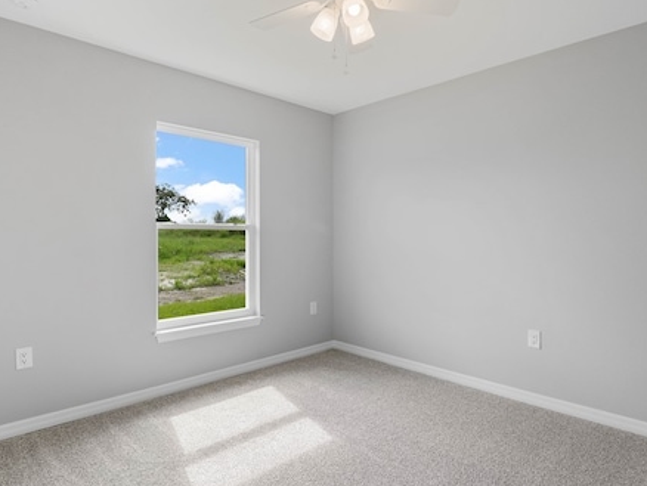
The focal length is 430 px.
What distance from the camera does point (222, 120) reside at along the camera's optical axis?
348 cm

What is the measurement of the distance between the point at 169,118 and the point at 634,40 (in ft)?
9.95

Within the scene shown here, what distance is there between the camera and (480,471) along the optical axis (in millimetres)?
2149

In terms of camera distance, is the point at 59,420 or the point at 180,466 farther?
the point at 59,420

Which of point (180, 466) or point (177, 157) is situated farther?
point (177, 157)

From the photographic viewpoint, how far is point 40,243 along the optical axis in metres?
2.62

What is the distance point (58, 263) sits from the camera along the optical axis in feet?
8.83

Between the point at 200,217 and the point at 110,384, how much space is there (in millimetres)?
1328

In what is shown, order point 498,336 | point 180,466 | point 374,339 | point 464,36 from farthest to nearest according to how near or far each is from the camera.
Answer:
point 374,339, point 498,336, point 464,36, point 180,466

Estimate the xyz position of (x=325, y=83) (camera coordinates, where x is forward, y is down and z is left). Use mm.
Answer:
(3456, -1284, -19)

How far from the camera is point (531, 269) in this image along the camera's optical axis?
297 centimetres

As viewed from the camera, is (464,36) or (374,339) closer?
(464,36)

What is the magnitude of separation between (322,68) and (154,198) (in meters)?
1.53

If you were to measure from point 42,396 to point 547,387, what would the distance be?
10.4ft

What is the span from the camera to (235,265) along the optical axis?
373 centimetres

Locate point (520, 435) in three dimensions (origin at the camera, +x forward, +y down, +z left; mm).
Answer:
(2527, 1112, -1147)

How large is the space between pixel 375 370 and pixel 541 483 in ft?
5.77

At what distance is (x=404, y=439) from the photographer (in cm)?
249

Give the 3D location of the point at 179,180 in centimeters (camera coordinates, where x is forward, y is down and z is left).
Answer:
(334, -48, 110)

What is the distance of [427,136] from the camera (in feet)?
11.7

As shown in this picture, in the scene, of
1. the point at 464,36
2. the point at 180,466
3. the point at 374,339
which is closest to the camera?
the point at 180,466

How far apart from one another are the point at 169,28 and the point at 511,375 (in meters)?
3.20

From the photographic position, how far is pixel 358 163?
4.10 meters
